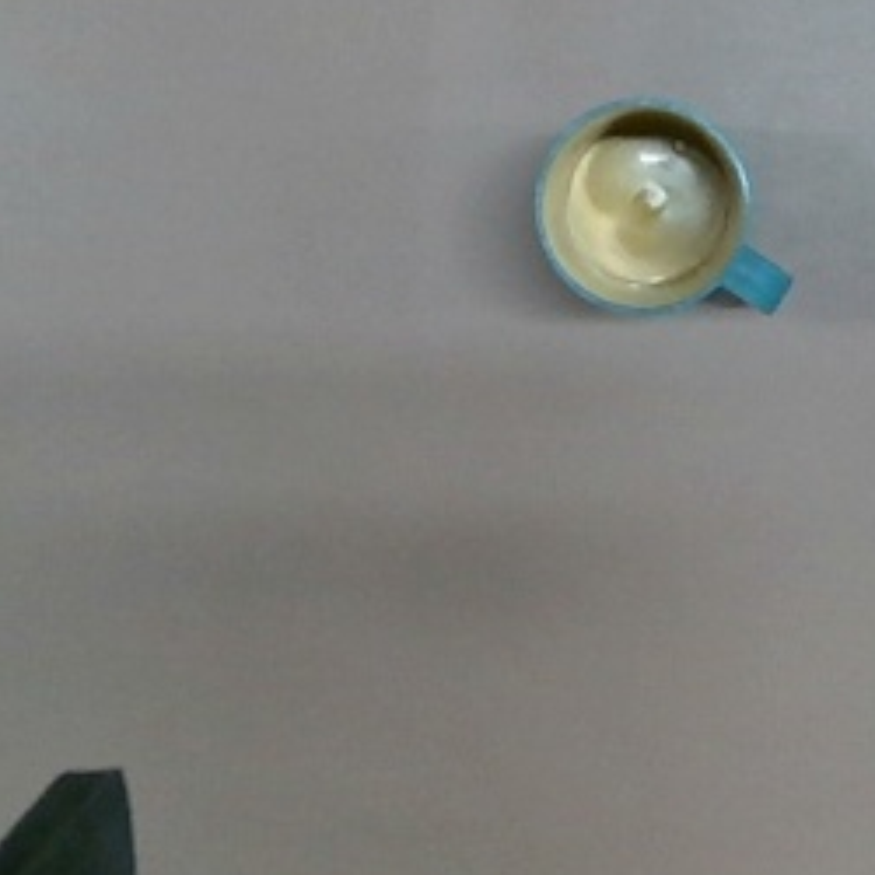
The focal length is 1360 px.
Ignore everything else; how wide is the cup at (x=638, y=187)?
=> roughly 8.9 centimeters
In this picture, how far from the camera is the cup at (x=638, y=187)?
=> roughly 59.5 centimeters
